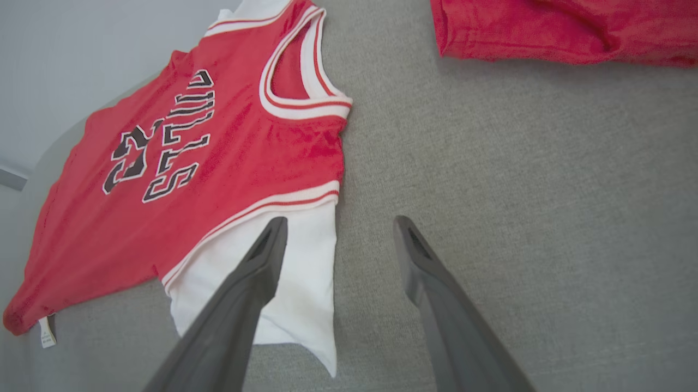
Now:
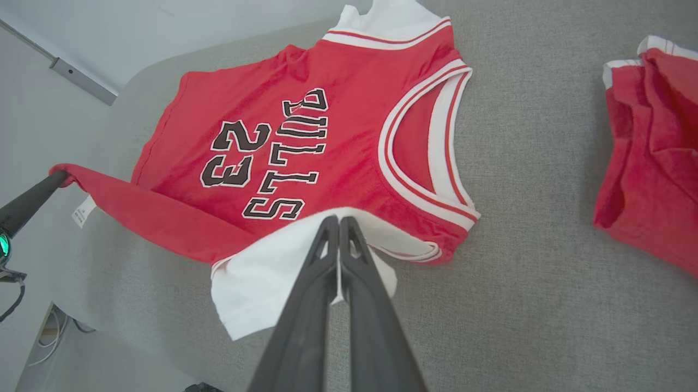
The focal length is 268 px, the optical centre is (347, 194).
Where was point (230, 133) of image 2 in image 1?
[128, 139]
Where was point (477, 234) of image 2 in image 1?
[359, 121]
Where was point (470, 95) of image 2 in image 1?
[330, 28]
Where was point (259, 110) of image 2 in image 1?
[154, 111]
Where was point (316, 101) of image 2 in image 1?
[200, 80]
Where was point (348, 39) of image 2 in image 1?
[223, 27]
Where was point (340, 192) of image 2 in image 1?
[229, 140]
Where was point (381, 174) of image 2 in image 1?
[263, 109]
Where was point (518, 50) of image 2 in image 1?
out of view
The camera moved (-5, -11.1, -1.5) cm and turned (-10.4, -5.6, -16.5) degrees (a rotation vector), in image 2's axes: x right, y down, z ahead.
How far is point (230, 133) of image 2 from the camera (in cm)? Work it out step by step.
Match in image 1: (128, 139)
Lens distortion: small
With the camera's turn undone = (128, 139) rotated by (10.4, 5.6, 16.5) degrees = (185, 34)
Disparity in y = 34 − 133 = -99 px
Pixels from centre = 34 − 194 = -160 px
Depth = (focal length × move down − pixels from centre × move ahead) ÷ disparity = (268 × (-11.1) − (-160) × (-1.5)) ÷ (-99) = (-2974.8 − 240) ÷ (-99) = -3214.8 ÷ (-99) = 32.5 cm
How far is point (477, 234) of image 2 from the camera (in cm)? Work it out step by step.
Match in image 1: (359, 121)
Lens distortion: small
With the camera's turn undone = (359, 121) rotated by (10.4, 5.6, 16.5) degrees = (416, 76)
Disparity in y = 76 − 234 = -158 px
Pixels from centre = 76 − 194 = -118 px
Depth = (focal length × move down − pixels from centre × move ahead) ÷ disparity = (268 × (-11.1) − (-118) × (-1.5)) ÷ (-158) = (-2974.8 − 177) ÷ (-158) = -3151.8 ÷ (-158) = 19.9 cm
